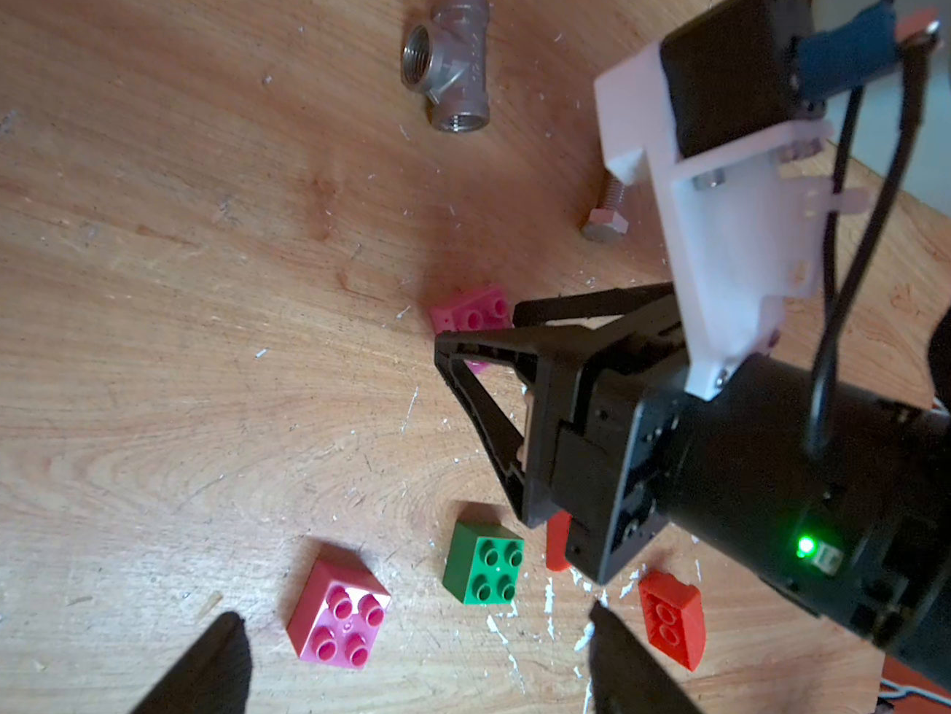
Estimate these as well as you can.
In the gripper's forward direction, the gap from the tips to the grey bolt measures 20.5 cm.
The left/right displacement of the green brick relative to the tool tip is 3.8 cm to the right.
The metal tee fitting lies to the gripper's right.
Aligning the claw with the grey bolt in the gripper frame takes 10.4 cm to the right and 3.2 cm up.
Aiming the end effector at the metal tee fitting requires, in the camera image, a move up.
